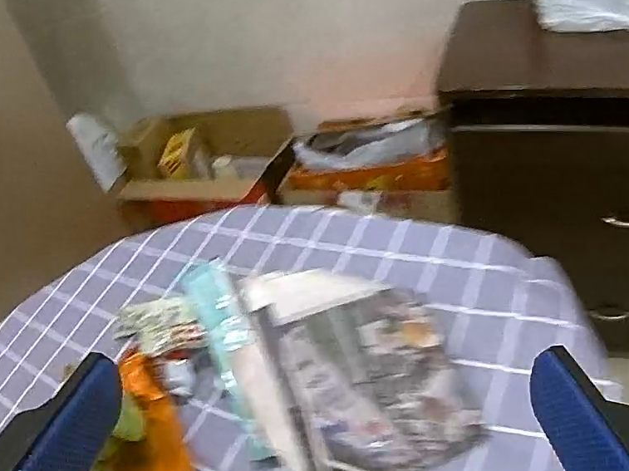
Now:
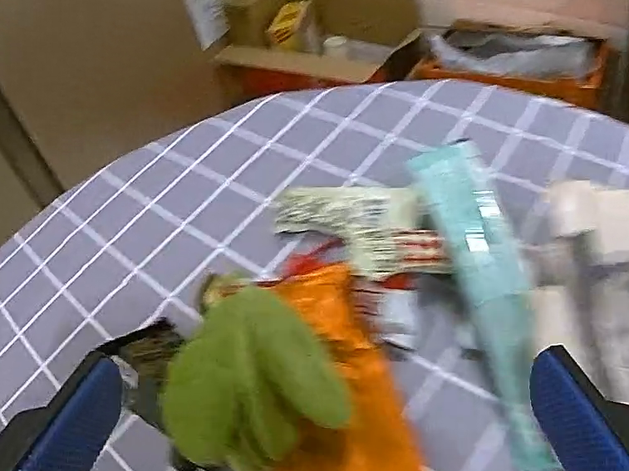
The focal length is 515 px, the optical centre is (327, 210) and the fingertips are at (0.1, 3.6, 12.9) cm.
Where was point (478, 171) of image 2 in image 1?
[221, 278]
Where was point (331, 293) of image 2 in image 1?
[137, 368]
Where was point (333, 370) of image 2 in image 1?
[131, 409]
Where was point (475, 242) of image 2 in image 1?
[217, 324]
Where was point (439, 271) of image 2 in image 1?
[203, 345]
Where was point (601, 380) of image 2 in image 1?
[289, 397]
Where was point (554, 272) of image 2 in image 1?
[252, 335]
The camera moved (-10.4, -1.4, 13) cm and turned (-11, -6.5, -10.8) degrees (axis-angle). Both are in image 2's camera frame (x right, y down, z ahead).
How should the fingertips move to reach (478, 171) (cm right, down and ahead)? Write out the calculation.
Same point in image 1: (221, 278)
Lens distortion: small
Corrected for the turn = (221, 278) rotated by (11, 6.5, 10.8) degrees = (279, 164)
Shift in x = 279 - 478 = -199 px
Pixels from centre = 279 - 327 = -48 px
Depth = (focal length * move right - pixels from centre * move ahead) / shift = (515 * (-10.4) - (-48) * 13) / (-199) = (-5356 - (-624)) / (-199) = -4732 / (-199) = 23.8 cm
Right of the camera ~ 7.2 cm
Down from the camera ~ -1.9 cm
Offset = (right, down, depth) - fingertips = (7.2, -1.9, 23.8) - (0.1, 3.6, 12.9) = (7.1, -5.5, 10.9) cm
Between the fingers? no
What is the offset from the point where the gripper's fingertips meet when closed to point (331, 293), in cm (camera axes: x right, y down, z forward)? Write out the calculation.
Same point in image 1: (137, 368)
Lens distortion: too large to triangulate
Depth ~ 21.2 cm
Right of the camera = (x - centre x) * depth / focal length = (331 - 327) * 21.2 / 515 = 0.2 cm
Down from the camera = (y - centre y) * depth / focal length = (293 - 210) * 21.2 / 515 = 3.4 cm
Offset = (right, down, depth) - fingertips = (0.2, 3.4, 21.2) - (0.1, 3.6, 12.9) = (0.1, -0.2, 8.3) cm
Between the fingers? no
